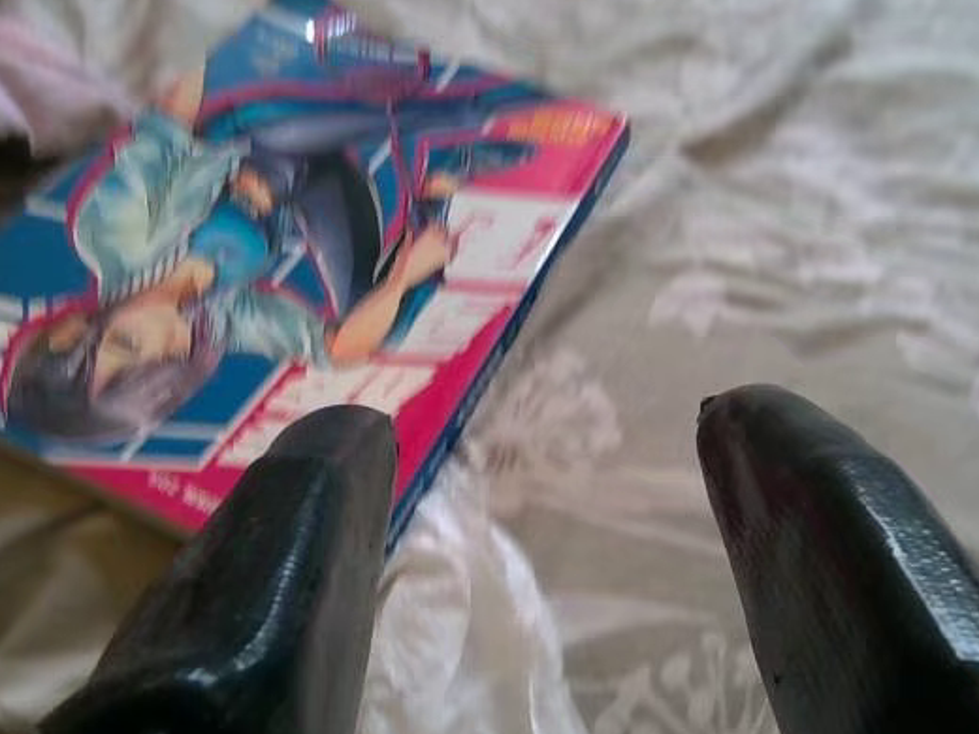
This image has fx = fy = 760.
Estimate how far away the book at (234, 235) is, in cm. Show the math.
True span ≈ 15.1 cm
Edge pixels: (86, 151), (490, 381)
Apparent span = sqrt((490 - 86)^2 + (381 - 151)^2) = 465 px
Distance from the camera = focal length * true span / apparent span = 760 * 15.1 / 465 = 24.7 cm
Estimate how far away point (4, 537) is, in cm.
19.5
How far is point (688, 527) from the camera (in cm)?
21.2
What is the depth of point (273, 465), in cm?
7.5
